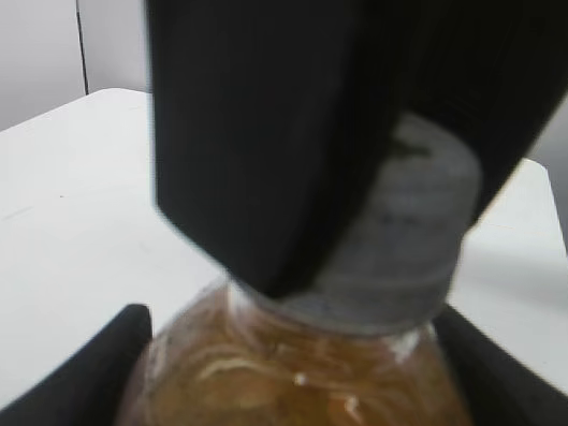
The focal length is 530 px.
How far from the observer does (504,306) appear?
362 mm

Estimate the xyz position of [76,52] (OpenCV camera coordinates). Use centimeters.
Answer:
(-27.8, -21.7, 70.1)

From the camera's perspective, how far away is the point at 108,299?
0.348 metres

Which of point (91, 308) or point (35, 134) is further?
point (35, 134)

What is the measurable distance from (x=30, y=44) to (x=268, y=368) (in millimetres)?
675

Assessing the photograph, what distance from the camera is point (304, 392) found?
75 mm

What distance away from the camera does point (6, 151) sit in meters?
0.542

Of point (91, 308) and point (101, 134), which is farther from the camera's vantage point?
point (101, 134)

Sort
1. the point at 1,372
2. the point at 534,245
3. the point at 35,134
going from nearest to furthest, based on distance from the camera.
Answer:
the point at 1,372 → the point at 534,245 → the point at 35,134

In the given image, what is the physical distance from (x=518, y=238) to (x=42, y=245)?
14.72 inches

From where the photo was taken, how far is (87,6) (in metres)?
0.679

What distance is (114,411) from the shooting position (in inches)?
3.70

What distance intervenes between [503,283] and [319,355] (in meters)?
0.344

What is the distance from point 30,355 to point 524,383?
0.289 metres

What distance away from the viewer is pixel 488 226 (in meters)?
0.452

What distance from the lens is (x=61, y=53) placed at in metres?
0.680

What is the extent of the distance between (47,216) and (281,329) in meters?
0.407

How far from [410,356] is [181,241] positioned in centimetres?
33.9

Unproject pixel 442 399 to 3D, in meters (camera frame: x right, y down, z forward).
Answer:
(0.026, 0.030, 0.088)

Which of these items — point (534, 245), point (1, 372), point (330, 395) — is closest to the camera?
point (330, 395)

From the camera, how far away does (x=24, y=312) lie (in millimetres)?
334

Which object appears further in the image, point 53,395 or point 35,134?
point 35,134

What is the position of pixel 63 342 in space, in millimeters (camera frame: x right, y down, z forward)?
(-129, 76, 313)
